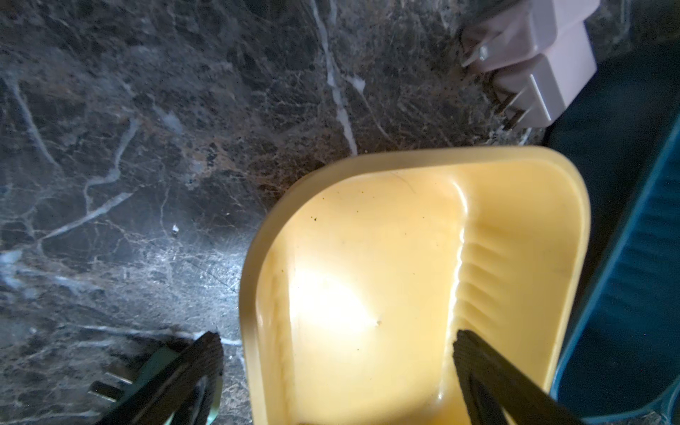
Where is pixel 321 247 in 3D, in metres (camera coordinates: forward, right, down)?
(0.151, -0.009, 0.024)

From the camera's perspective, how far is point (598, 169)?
0.456 feet

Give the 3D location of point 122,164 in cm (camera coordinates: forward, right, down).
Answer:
(11.6, -10.4, -2.0)

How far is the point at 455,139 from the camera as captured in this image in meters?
0.160

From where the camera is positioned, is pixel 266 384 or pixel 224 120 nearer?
pixel 266 384

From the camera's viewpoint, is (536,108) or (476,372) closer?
(476,372)

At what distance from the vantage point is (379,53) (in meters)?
0.134

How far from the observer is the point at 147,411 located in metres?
0.061

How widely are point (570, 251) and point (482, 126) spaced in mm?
86

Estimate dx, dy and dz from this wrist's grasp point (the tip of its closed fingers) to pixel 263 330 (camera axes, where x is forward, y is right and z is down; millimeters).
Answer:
(-1, -28, -5)

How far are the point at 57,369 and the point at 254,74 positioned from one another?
0.608ft

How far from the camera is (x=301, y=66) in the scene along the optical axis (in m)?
0.126

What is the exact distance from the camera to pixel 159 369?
13.0 cm

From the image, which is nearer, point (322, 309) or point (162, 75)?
point (162, 75)

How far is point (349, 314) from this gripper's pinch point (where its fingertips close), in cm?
7.6

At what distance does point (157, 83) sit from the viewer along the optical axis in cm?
11.2

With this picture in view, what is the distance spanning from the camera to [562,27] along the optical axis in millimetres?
113

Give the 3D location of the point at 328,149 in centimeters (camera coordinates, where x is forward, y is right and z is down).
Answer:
(14.0, -0.4, -3.2)

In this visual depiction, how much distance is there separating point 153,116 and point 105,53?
28 mm

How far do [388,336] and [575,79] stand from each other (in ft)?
0.642

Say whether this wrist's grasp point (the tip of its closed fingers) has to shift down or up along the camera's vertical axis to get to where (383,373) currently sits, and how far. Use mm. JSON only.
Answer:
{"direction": "down", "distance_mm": 73}

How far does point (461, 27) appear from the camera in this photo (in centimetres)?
14.3

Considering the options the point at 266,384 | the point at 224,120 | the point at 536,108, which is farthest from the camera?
the point at 536,108

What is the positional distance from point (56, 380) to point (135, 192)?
4.41 inches

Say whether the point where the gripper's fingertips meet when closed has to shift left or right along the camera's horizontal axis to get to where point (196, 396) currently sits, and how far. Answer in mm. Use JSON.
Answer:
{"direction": "left", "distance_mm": 48}

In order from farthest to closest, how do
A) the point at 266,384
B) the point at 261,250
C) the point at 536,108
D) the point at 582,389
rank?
the point at 582,389 > the point at 536,108 > the point at 266,384 > the point at 261,250

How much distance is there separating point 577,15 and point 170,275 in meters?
0.243
